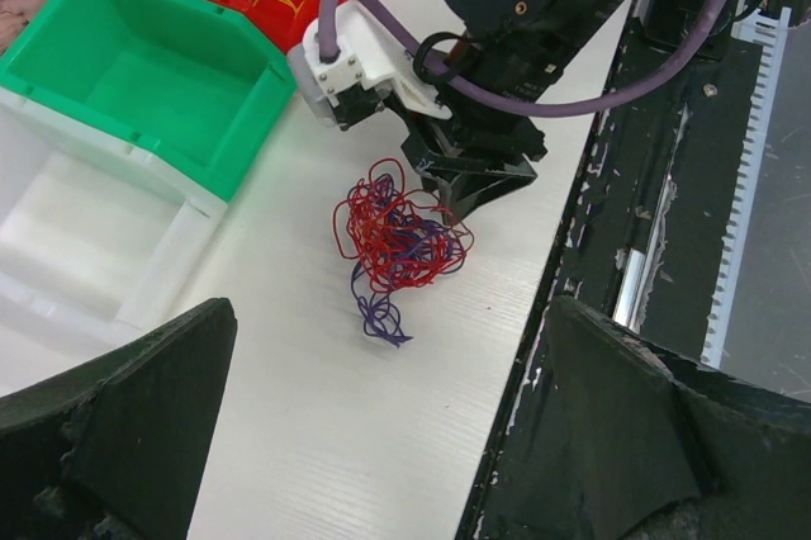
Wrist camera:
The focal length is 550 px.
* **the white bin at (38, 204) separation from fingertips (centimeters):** 40.0
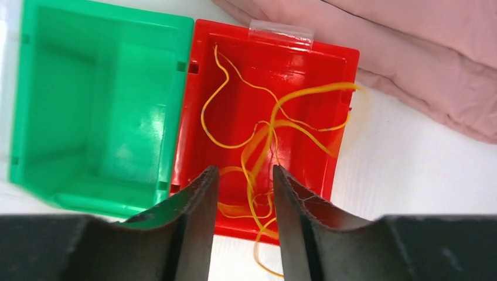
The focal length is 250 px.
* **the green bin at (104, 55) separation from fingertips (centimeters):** 20.1
